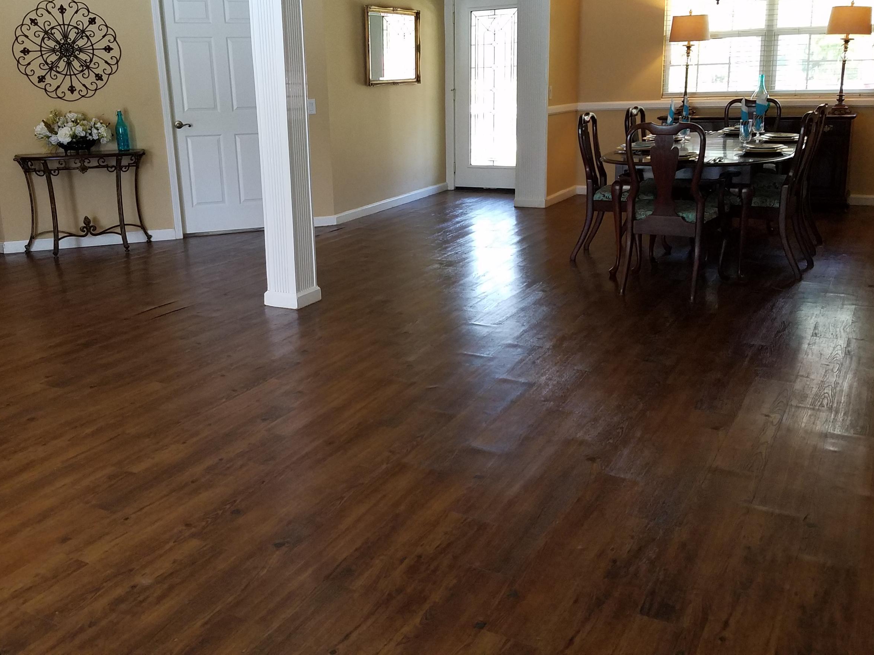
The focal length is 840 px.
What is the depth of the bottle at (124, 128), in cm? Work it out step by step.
Opposite edges: (119, 110), (124, 151)
True size ~ 31.6 cm
Size in pixels = sqrt((124 - 119)**2 + (151 - 110)**2) = 41 px
Depth = focal length * true size / size in pixels = 840 * 31.6 / 41 = 647.4 cm
